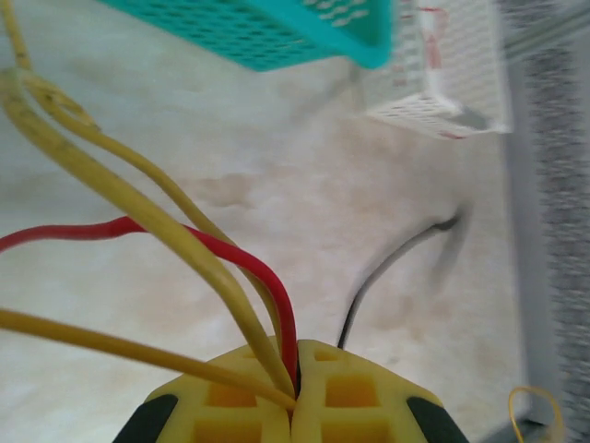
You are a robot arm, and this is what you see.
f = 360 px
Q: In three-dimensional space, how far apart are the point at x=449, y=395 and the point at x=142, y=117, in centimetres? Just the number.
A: 45.2
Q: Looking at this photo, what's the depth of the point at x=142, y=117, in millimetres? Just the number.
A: 232
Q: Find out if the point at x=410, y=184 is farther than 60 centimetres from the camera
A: no
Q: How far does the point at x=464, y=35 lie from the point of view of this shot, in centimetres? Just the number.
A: 49.7
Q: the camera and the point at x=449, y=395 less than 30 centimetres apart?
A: no
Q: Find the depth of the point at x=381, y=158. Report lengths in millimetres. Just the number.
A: 404
